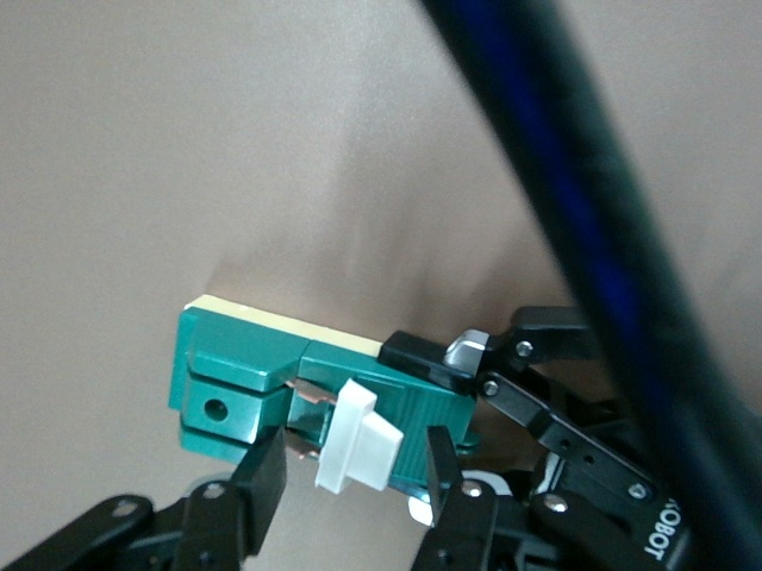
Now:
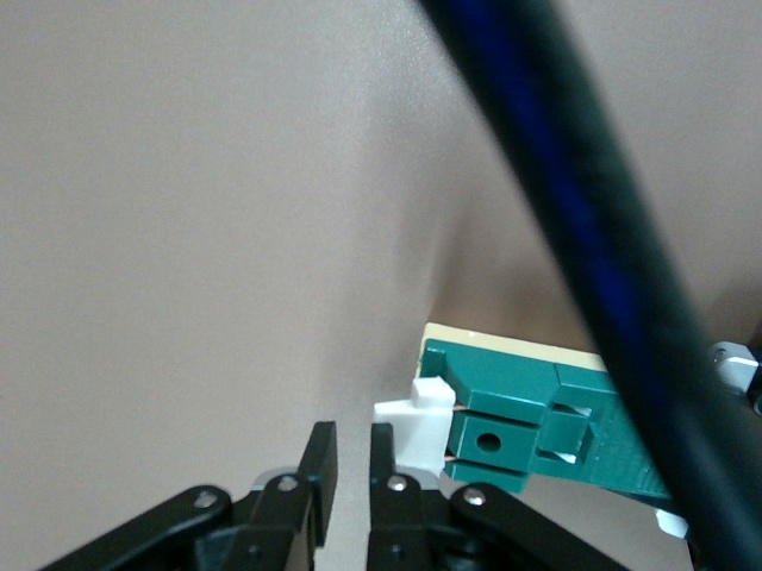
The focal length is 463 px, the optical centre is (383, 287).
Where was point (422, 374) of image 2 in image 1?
[176, 341]
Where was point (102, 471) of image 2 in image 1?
out of view
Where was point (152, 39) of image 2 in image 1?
out of view
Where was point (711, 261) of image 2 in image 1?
[466, 252]
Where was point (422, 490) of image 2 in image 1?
on the gripper
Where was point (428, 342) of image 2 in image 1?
[189, 309]
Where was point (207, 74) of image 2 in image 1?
out of view
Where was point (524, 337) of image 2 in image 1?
[297, 316]
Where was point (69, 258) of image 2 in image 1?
out of view
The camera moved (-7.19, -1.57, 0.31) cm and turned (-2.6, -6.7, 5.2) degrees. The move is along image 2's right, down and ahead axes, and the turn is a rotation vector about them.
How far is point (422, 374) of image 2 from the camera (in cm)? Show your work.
Match in image 1: (176, 341)
Lens distortion: small
With the camera's turn undone = (176, 341) rotated by (2.6, 6.7, -5.2) degrees = (243, 333)
Disparity in x = 243 - 422 = -179 px
Pixels from centre = 243 - 383 = -140 px
Depth = (focal length × move right - pixels from centre × move ahead) / disparity = (463 × (-7.19) - (-140) × 0.31) / (-179) = (-3328.97 - (-43.4)) / (-179) = -3285.57 / (-179) = 18.4 cm
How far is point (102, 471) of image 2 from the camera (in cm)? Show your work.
Match in image 1: out of view, so can't triangulate
Depth by eye ≈ 26.4 cm
